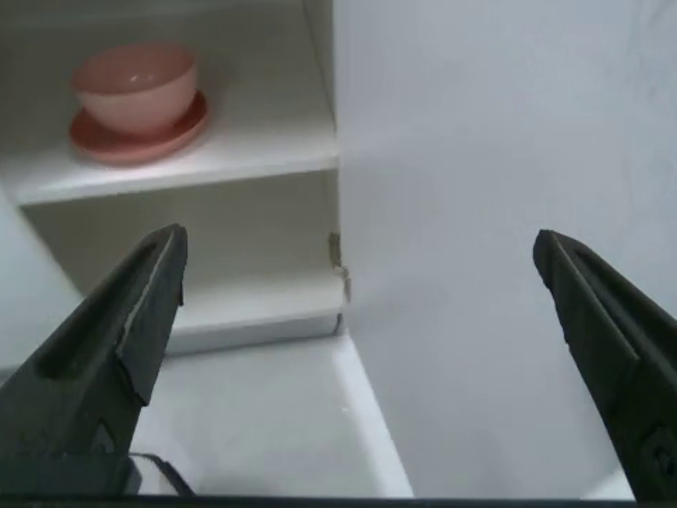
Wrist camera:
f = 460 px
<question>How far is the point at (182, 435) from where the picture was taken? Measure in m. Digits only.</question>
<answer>0.740</answer>
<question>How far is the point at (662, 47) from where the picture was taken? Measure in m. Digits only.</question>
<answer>0.145</answer>
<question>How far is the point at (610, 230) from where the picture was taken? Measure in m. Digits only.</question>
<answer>0.186</answer>
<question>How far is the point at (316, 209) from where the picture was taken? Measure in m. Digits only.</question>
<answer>0.855</answer>
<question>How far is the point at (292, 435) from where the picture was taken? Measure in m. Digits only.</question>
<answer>0.741</answer>
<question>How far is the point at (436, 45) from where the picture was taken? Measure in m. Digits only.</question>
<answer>0.278</answer>
